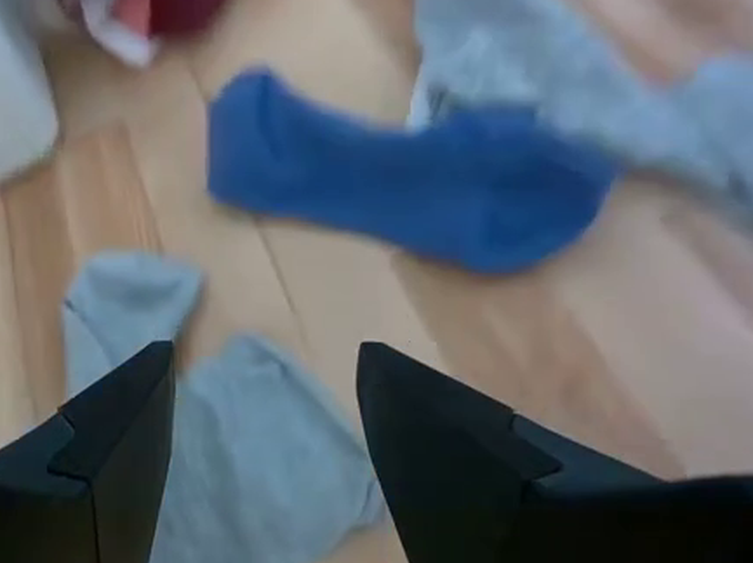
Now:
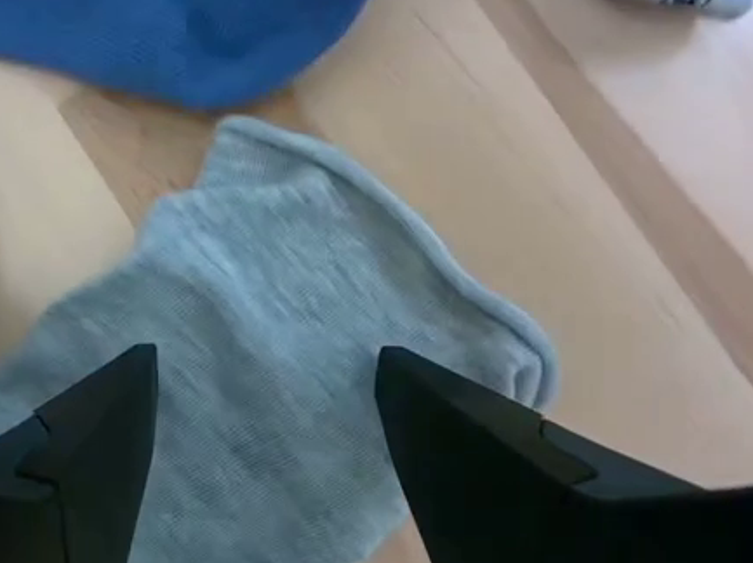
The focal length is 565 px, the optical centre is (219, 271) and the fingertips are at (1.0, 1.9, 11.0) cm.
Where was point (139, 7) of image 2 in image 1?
[453, 211]
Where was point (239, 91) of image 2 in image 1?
[506, 263]
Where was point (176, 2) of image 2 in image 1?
[476, 213]
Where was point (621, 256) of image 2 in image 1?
out of view
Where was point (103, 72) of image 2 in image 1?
[424, 245]
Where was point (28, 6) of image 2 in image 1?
[388, 208]
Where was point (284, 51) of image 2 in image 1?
[536, 242]
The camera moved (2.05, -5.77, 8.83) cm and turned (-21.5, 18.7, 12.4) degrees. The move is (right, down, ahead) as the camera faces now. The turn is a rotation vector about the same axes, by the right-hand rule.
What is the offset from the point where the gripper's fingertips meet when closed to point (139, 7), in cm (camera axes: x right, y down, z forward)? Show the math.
Match in image 1: (453, 211)
Lens distortion: small
With the camera's turn undone = (453, 211) rotated by (21.5, -18.7, -12.4) degrees = (229, -44)
Shift in x = 229 - 139 = 90 px
Pixels from centre = 229 - 219 = 10 px
Depth = (focal length * move right - pixels from centre * move ahead) / shift = (565 * 2.05 - 10 * 8.83) / 90 = (1158.25 - 88.3) / 90 = 1069.95 / 90 = 11.9 cm
Right of the camera = (x - centre x) * depth / focal length = (139 - 219) * 11.9 / 565 = -1.7 cm
Down from the camera = (y - centre y) * depth / focal length = (7 - 271) * 11.9 / 565 = -5.6 cm
From the fingertips = (right, down, depth) - fingertips = (-1.7, -5.6, 11.9) - (1.0, 1.9, 11.0) = (-2.7, -7.5, 0.9) cm
Between the fingers? no
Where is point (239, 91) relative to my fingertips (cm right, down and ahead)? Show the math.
Match in image 1: (506, 263)
Lens distortion: small
With the camera's turn undone = (506, 263) rotated by (21.5, -18.7, -12.4) degrees = (285, 8)
Shift in y = 8 - 91 = -83 px
Pixels from centre = 8 - 271 = -263 px
Depth = (focal length * move down - pixels from centre * move ahead) / shift = (565 * (-5.77) - (-263) * 8.83) / (-83) = (-3260.05 - (-2322.29)) / (-83) = -937.76 / (-83) = 11.3 cm
Right of the camera = (x - centre x) * depth / focal length = (239 - 219) * 11.3 / 565 = 0.4 cm
Down from the camera = (y - centre y) * depth / focal length = (91 - 271) * 11.3 / 565 = -3.6 cm
From the fingertips = (right, down, depth) - fingertips = (0.4, -3.6, 11.3) - (1.0, 1.9, 11.0) = (-0.6, -5.5, 0.3) cm
Between the fingers? no
